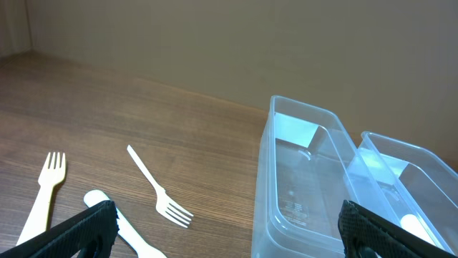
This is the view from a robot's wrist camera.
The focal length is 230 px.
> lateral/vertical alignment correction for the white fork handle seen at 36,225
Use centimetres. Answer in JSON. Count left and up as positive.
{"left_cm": 19.4, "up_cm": -11.5}
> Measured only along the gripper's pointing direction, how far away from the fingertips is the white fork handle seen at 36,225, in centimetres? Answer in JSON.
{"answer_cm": 9.4}
